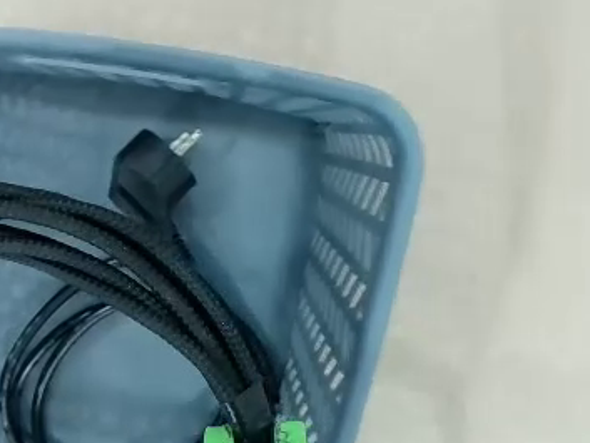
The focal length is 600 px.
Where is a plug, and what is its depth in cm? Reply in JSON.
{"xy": [151, 174], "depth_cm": 26.9}
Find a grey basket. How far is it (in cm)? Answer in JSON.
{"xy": [296, 218], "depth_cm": 31.7}
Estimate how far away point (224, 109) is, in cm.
29.8
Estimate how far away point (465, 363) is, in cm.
35.5
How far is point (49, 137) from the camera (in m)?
0.295
